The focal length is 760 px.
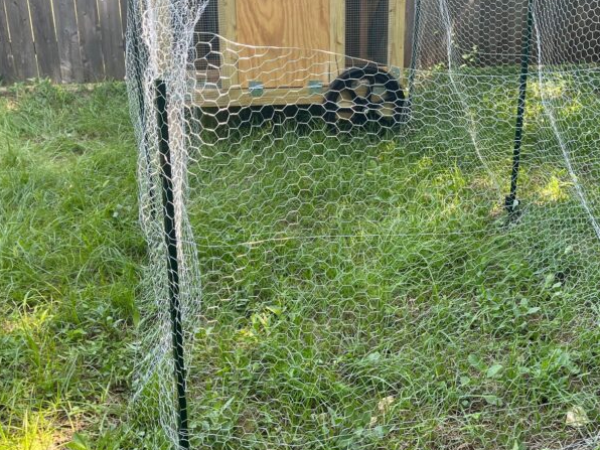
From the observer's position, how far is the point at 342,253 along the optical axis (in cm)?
323

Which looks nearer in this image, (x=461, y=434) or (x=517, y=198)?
(x=461, y=434)

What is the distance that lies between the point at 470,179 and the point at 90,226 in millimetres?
1907

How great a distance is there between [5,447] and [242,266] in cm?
116

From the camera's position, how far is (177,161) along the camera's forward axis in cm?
221

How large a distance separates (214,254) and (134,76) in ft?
3.88

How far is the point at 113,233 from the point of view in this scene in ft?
11.1

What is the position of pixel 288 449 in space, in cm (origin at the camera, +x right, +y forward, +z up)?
(-3, 222, -65)

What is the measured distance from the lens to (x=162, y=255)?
8.13 ft

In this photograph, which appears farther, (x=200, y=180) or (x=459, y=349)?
(x=200, y=180)

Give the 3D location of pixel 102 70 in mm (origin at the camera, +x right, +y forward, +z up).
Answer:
(-1546, 6109, 1213)

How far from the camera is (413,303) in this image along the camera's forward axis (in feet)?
9.58

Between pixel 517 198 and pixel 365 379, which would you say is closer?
pixel 365 379

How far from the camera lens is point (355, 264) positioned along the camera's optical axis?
3.15m

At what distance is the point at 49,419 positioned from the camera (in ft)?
7.75

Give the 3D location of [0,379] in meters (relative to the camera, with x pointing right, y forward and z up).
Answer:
(-0.96, 2.54, -0.50)

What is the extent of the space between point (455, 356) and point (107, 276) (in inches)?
57.4

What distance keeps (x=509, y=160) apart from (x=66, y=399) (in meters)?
2.67

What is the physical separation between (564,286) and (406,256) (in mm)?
651

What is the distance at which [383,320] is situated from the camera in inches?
111

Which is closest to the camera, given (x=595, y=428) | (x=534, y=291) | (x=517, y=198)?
(x=595, y=428)

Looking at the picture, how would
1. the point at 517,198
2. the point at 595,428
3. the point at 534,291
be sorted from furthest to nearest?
the point at 517,198
the point at 534,291
the point at 595,428

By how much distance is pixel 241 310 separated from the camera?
9.46 feet
